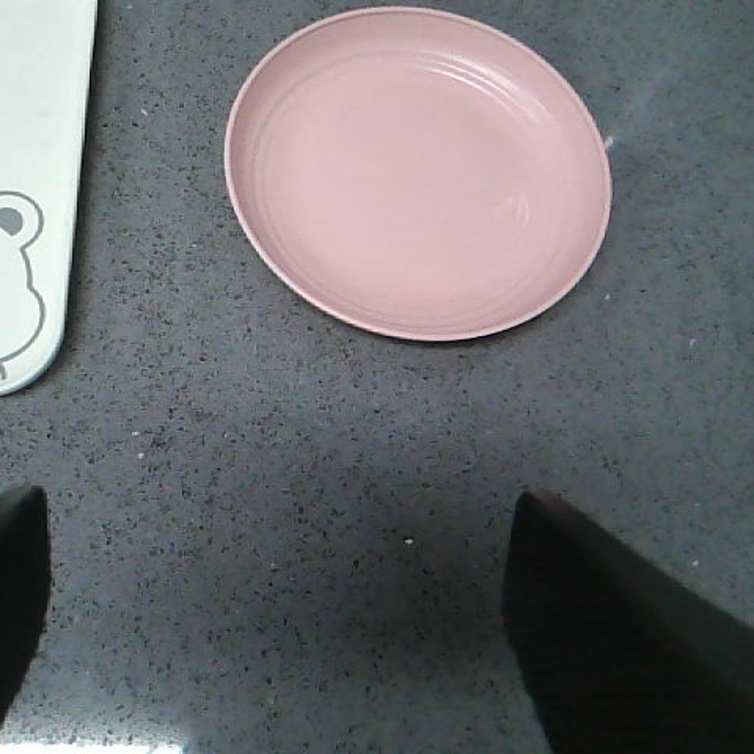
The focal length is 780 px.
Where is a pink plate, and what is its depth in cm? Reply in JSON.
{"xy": [420, 173], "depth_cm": 42.6}
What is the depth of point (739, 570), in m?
0.365
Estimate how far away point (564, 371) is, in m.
0.395
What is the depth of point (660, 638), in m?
0.079
